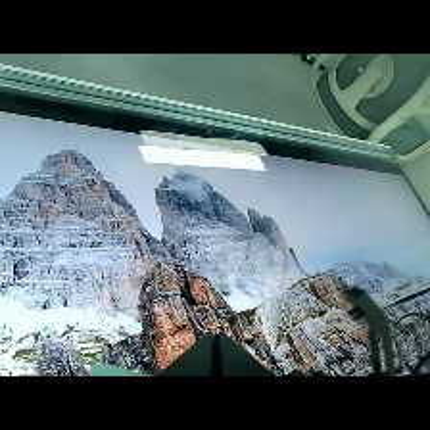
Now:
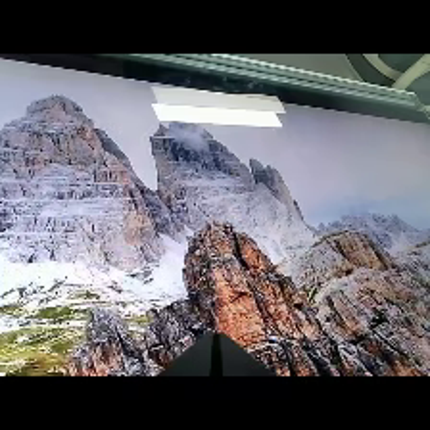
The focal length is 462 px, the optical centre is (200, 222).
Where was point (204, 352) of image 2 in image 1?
on the gripper
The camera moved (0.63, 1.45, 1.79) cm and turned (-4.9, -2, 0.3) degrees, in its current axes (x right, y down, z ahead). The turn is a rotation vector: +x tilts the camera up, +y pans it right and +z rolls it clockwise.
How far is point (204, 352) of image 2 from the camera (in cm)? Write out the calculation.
In image 1: it moves with the camera, so can't triangulate
Estimated depth ≈ 11.6 cm
